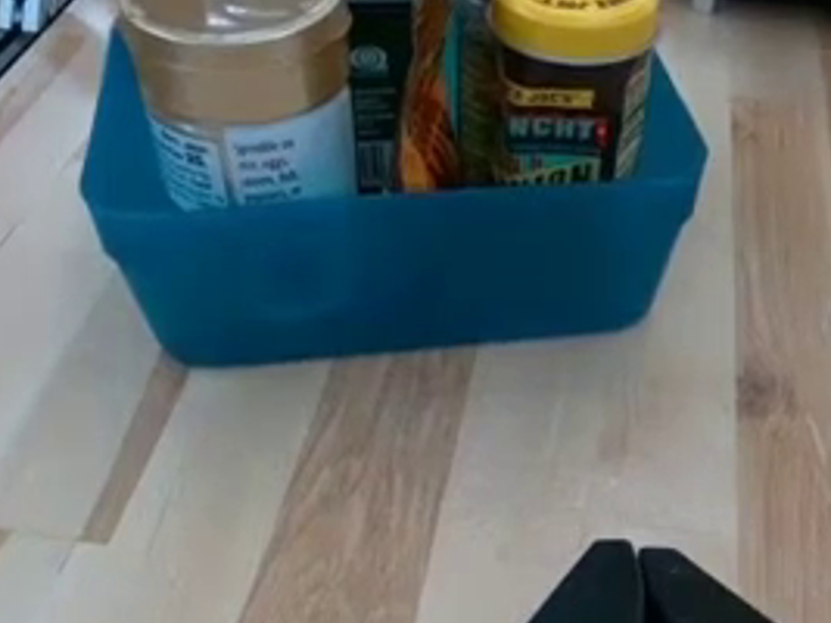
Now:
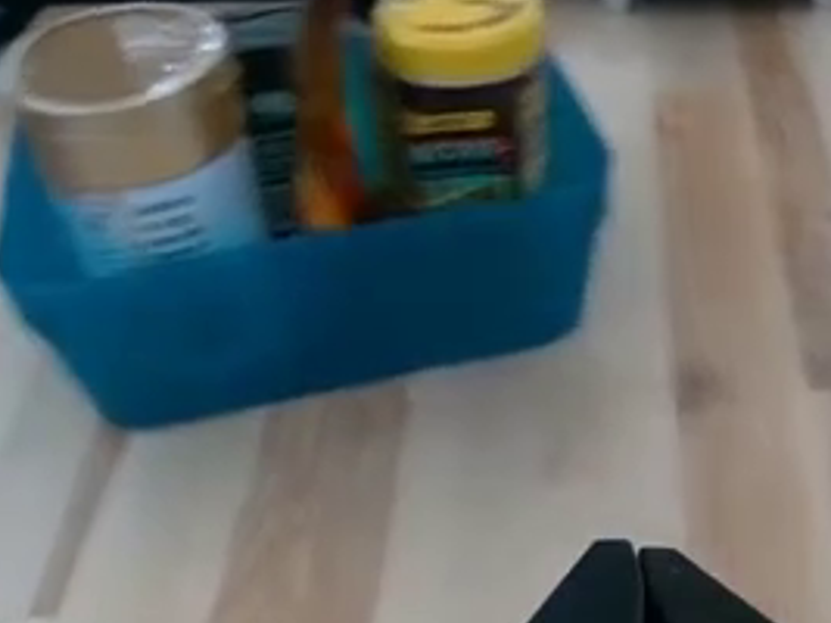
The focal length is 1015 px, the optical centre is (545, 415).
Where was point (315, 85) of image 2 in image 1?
[423, 45]
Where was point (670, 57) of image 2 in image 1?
[752, 62]
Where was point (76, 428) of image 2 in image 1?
[139, 359]
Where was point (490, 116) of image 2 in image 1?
[589, 97]
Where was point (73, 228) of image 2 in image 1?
[167, 158]
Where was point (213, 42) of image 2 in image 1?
out of view
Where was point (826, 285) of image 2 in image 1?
out of view
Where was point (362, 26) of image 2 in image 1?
out of view
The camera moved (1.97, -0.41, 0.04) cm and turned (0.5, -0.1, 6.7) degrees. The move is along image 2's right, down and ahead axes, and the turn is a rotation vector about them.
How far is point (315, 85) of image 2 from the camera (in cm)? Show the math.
Same point in image 1: (423, 45)
Lens distortion: small
Without the rotation = (423, 45) rotated by (-0.5, 0.1, -6.7) degrees = (383, 72)
Disparity in x = 383 - 315 = 68 px
Pixels from centre = 383 - 545 = -162 px
Depth = (focal length · move right - pixels from centre · move ahead) / disparity = (1015 · 1.97 - (-162) · 0.04) / 68 = (1999.55 - (-6.48)) / 68 = 2006.03 / 68 = 29.5 cm
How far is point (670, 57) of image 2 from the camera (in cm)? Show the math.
Same point in image 1: (752, 62)
Lens distortion: small
Without the rotation = (752, 62) rotated by (-0.5, 0.1, -6.7) degrees = (711, 50)
Disparity in x = 711 - 670 = 41 px
Pixels from centre = 711 - 545 = 166 px
Depth = (focal length · move right - pixels from centre · move ahead) / disparity = (1015 · 1.97 - 166 · 0.04) / 41 = (1999.55 - 6.64) / 41 = 1992.91 / 41 = 48.6 cm
